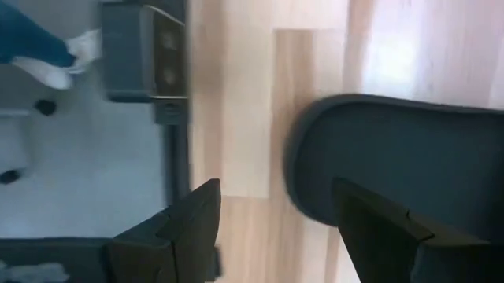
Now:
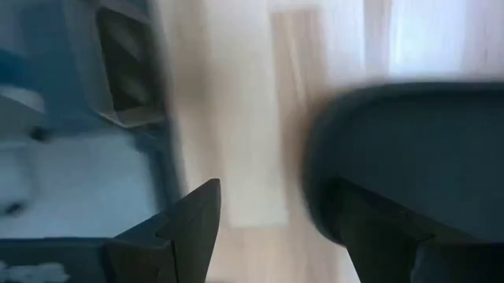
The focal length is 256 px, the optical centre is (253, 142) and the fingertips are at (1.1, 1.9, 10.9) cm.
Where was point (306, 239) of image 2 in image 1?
[282, 212]
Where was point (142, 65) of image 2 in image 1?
[175, 55]
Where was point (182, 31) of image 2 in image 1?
[206, 31]
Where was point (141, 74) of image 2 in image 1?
[174, 63]
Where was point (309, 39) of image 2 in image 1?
[302, 54]
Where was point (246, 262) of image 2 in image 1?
[231, 226]
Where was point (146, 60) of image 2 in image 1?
[178, 53]
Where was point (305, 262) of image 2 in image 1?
[278, 232]
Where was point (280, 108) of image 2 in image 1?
[273, 103]
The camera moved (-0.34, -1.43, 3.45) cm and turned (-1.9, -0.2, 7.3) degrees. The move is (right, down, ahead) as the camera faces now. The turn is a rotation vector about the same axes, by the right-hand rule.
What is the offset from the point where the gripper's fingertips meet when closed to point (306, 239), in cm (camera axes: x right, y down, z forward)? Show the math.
Same point in image 1: (282, 212)
Lens distortion: small
Without the rotation = (282, 212) rotated by (1.9, 0.2, -7.3) degrees = (291, 199)
Parallax in y = 199 − 239 = -40 px
Pixels from centre = 199 − 142 = 57 px
Depth = (focal length × move down − pixels from centre × move ahead) / parallax = (256 × (-1.43) − 57 × 3.45) / (-40) = (-366.08 − 196.65) / (-40) = -562.73 / (-40) = 14.1 cm
Right of the camera = (x − centre x) × depth / focal length = (306 − 253) × 14.1 / 256 = 2.9 cm
Down from the camera = (y − centre y) × depth / focal length = (239 − 142) × 14.1 / 256 = 5.3 cm
From the fingertips = (right, down, depth) − fingertips = (2.9, 5.3, 14.1) − (1.1, 1.9, 10.9) = (1.8, 3.4, 3.2) cm
Between the fingers? no
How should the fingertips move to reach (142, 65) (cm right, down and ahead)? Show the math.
Same point in image 1: (175, 55)
Lens distortion: small
Without the rotation = (175, 55) rotated by (1.9, 0.2, -7.3) degrees = (164, 56)
Parallax in x = 164 − 142 = 22 px
Pixels from centre = 164 − 253 = -89 px
Depth = (focal length × move right − pixels from centre × move ahead) / parallax = (256 × (-0.34) − (-89) × 3.45) / 22 = (-87.04 − (-307.05)) / 22 = 220.01 / 22 = 10.0 cm
Right of the camera = (x − centre x) × depth / focal length = (142 − 253) × 10.0 / 256 = -4.3 cm
Down from the camera = (y − centre y) × depth / focal length = (65 − 142) × 10.0 / 256 = -3.0 cm
From the fingertips = (right, down, depth) − fingertips = (-4.3, -3.0, 10.0) − (1.1, 1.9, 10.9) = (-5.4, -4.9, -0.9) cm
Between the fingers? no
